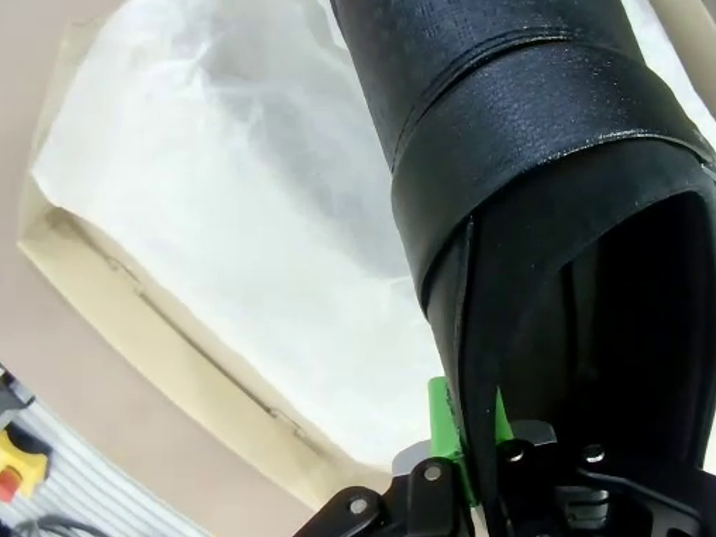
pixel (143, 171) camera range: 0.252 m
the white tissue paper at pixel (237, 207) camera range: 0.255 m
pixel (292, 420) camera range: 0.411 m
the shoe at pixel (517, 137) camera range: 0.085 m
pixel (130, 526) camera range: 1.216 m
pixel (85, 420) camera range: 0.427 m
